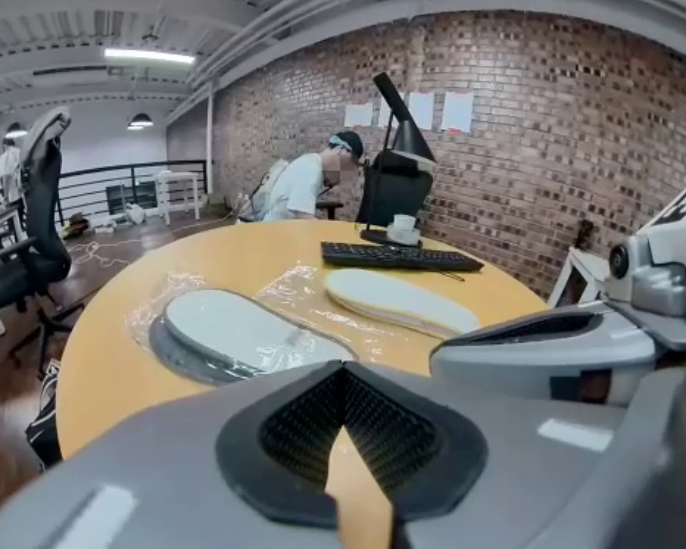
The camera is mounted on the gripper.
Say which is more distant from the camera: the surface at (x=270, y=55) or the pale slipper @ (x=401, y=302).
surface at (x=270, y=55)
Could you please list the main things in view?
A round table holds two pale slipper-shaped items, clear plastic wrap, a black keyboard, a lamp and a white cup, with a person, office chairs and a brick wall behind.
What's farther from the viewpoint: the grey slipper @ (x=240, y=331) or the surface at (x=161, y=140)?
surface at (x=161, y=140)
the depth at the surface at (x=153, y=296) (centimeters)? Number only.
32
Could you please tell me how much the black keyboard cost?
Sorry, the photo can't show that.
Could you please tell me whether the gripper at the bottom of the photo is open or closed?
It looks mostly closed, tips together.
